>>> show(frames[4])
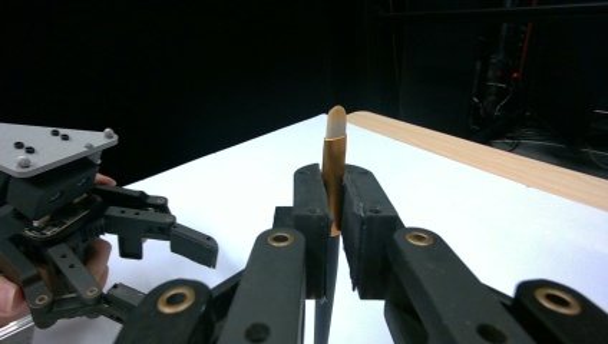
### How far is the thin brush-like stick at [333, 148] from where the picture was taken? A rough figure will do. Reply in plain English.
The distance between the camera and the thin brush-like stick at [333, 148] comes out to 98 mm.

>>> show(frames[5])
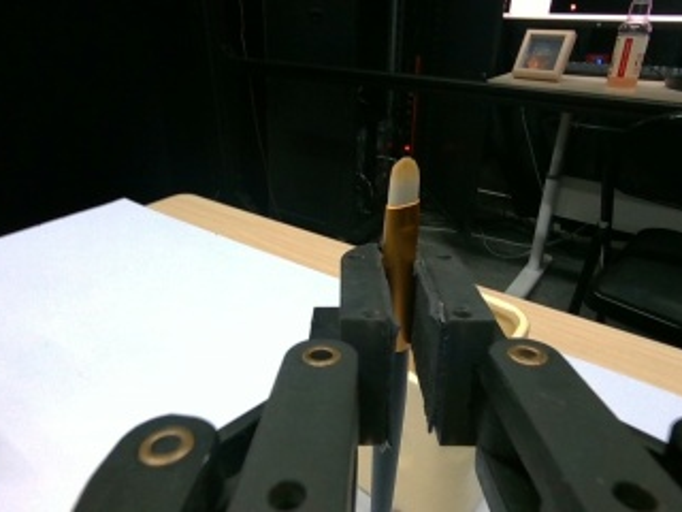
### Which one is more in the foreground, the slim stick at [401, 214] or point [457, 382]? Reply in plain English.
Of the slim stick at [401, 214] and point [457, 382], the camera is closer to point [457, 382].

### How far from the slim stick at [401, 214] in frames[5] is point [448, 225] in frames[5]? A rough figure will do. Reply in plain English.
The Euclidean distance from point [448, 225] in frames[5] to the slim stick at [401, 214] in frames[5] measures 2063 mm.

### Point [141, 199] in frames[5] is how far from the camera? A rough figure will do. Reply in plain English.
The camera depth at point [141, 199] in frames[5] is 1636 mm.

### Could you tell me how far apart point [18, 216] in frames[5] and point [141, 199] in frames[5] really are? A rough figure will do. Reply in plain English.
A string stretched from point [18, 216] in frames[5] to point [141, 199] in frames[5] would measure 406 mm.

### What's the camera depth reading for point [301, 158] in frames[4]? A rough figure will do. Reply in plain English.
Point [301, 158] in frames[4] lies at roughly 499 mm from the camera.

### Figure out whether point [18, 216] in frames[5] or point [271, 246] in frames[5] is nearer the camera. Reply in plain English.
Of point [271, 246] in frames[5] and point [18, 216] in frames[5], nearest the camera position is point [271, 246] in frames[5].

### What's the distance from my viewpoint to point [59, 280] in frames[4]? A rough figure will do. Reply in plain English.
The z-distance from the camera to point [59, 280] in frames[4] is 186 mm.

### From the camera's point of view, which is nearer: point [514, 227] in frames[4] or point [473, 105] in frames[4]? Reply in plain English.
Of point [514, 227] in frames[4] and point [473, 105] in frames[4], the camera is closer to point [514, 227] in frames[4].

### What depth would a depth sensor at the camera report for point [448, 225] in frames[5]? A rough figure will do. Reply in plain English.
Point [448, 225] in frames[5] has a depth from the camera of 2100 mm.

